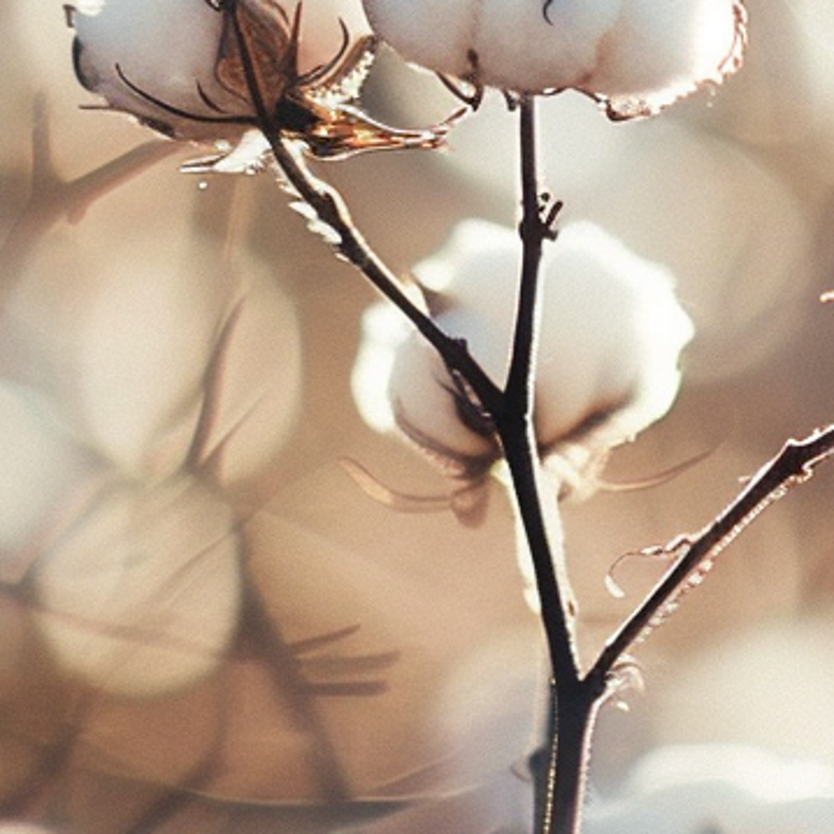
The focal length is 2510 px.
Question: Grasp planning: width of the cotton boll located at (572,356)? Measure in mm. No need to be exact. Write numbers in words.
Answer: Sixty-seven millimetres

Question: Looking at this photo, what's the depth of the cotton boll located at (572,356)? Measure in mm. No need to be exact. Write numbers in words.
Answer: Four hundred eighty-eight millimetres

